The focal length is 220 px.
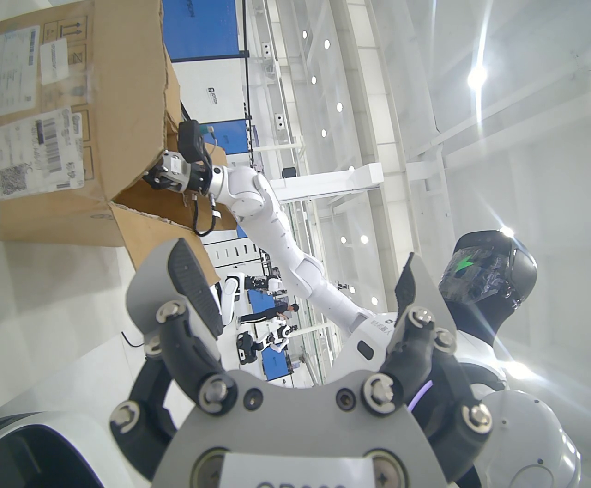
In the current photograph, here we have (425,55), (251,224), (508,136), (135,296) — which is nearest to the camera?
(135,296)

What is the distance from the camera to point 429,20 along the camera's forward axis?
3567 millimetres

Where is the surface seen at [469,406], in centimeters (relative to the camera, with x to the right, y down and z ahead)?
(5.0, 4.9, 6.1)

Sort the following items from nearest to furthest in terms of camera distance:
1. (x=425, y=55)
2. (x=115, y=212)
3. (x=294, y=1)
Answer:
(x=115, y=212) < (x=425, y=55) < (x=294, y=1)

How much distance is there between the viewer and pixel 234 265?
335.6cm

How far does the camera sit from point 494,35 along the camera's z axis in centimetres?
274.9

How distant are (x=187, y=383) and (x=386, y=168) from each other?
538.6 cm

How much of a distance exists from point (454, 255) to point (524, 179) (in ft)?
12.390

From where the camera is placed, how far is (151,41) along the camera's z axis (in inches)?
5.96

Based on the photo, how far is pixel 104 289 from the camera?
393 mm

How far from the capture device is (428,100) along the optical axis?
13.354 ft

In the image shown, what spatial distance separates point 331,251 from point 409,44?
17.132 feet

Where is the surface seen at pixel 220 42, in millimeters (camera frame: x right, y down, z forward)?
(-897, -2218, 2298)

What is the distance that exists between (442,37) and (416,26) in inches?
28.95

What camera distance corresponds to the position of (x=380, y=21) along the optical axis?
456.9cm

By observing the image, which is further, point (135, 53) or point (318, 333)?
point (318, 333)

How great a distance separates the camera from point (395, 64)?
180.65 inches

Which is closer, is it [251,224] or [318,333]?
[251,224]

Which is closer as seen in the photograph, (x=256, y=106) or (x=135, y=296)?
(x=135, y=296)

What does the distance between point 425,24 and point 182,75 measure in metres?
4.314

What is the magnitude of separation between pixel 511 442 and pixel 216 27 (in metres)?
3.297

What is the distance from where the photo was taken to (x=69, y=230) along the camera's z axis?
0.265 meters

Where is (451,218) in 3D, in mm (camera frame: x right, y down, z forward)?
(2913, -501, 4241)
